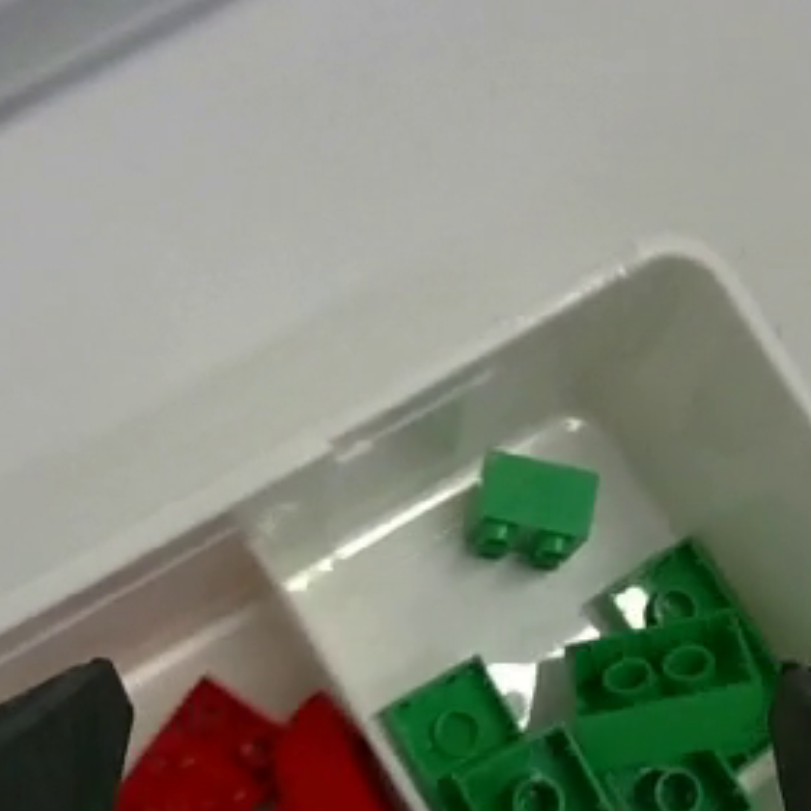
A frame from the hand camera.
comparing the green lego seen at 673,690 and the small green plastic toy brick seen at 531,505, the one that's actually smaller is the small green plastic toy brick.
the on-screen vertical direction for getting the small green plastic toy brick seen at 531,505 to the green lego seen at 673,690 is down
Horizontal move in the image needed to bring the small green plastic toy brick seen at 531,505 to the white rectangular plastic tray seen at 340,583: left.
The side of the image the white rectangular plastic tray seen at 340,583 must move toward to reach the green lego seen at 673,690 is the right.
